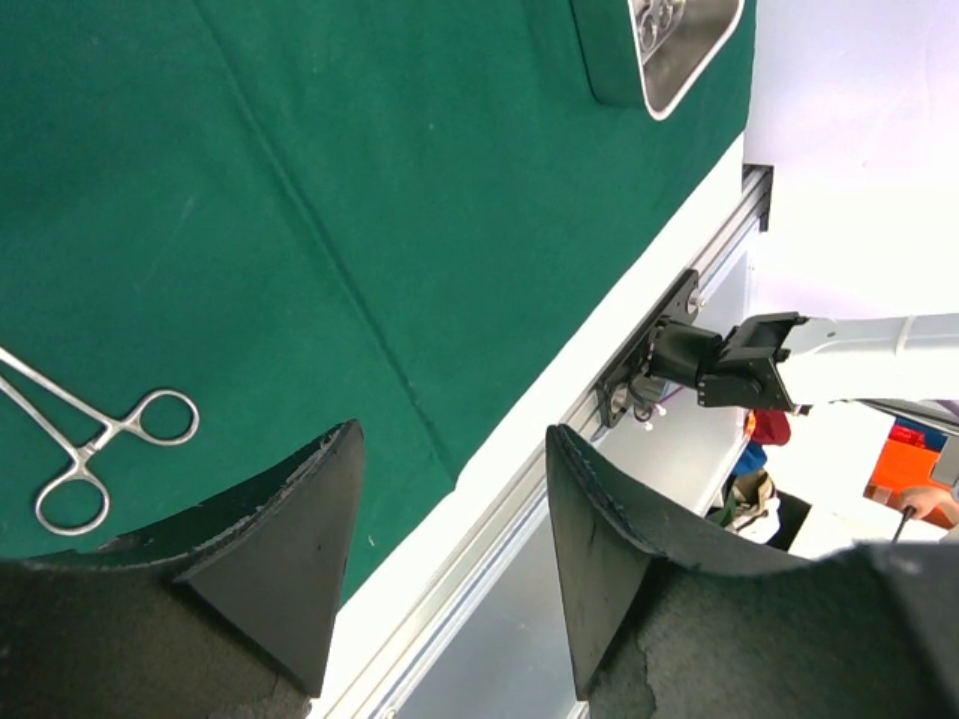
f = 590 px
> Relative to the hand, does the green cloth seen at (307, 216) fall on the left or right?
Left.
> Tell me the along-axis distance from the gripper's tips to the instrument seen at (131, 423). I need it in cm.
4.9 cm.
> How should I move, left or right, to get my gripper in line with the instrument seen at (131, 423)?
Left.
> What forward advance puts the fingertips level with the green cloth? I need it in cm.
14.2 cm.
